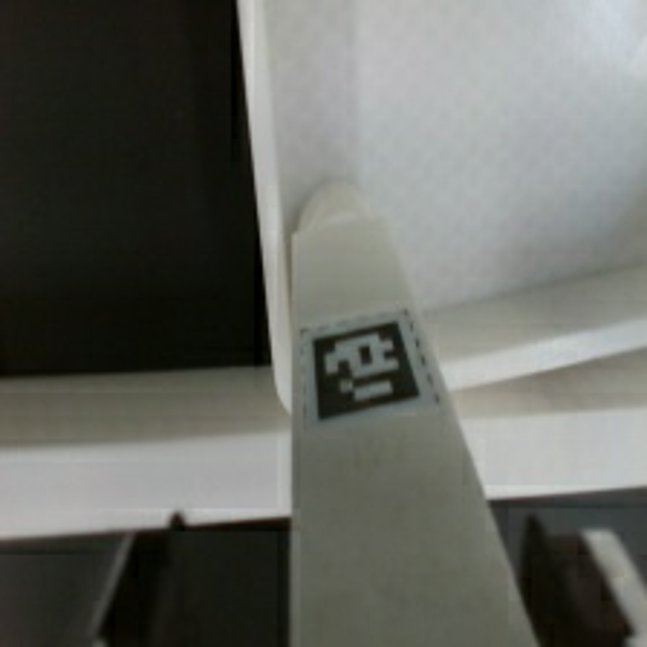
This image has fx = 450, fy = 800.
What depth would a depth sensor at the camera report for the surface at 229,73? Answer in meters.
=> The distance from the camera to the surface at 229,73 is 0.159 m.
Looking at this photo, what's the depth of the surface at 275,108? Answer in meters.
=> The distance between the lens and the surface at 275,108 is 0.161 m.
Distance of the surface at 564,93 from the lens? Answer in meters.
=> From the lens, the surface at 564,93 is about 0.167 m away.
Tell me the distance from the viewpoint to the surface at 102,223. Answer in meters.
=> The surface at 102,223 sits 0.168 m from the camera.
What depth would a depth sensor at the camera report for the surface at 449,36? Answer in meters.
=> The distance between the lens and the surface at 449,36 is 0.160 m.
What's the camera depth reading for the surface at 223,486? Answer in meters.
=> The surface at 223,486 is at a depth of 0.164 m.
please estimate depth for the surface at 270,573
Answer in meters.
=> Relative to the camera, the surface at 270,573 sits at a depth of 0.209 m.
